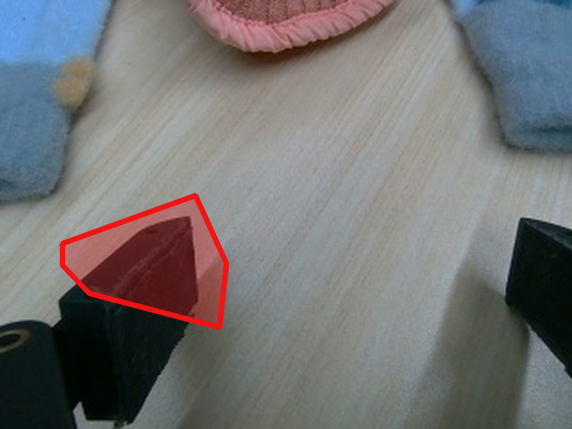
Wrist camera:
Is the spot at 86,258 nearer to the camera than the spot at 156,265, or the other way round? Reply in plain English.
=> The spot at 156,265 is closer to the camera.
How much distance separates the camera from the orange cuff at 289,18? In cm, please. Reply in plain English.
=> Its depth is about 13.0 cm.
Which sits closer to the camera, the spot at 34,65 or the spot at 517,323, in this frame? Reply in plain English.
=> the spot at 517,323
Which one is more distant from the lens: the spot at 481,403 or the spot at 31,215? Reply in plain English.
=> The spot at 31,215.
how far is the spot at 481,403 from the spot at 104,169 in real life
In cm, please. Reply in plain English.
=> Around 12.5 cm.
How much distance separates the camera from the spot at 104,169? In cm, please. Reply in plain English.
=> About 12.7 cm from the camera.
